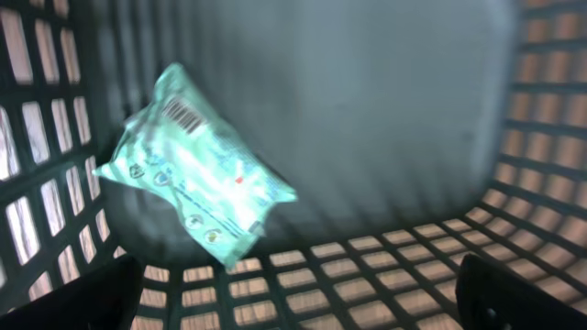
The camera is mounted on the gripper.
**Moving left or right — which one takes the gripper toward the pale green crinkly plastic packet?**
left

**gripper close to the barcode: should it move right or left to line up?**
left

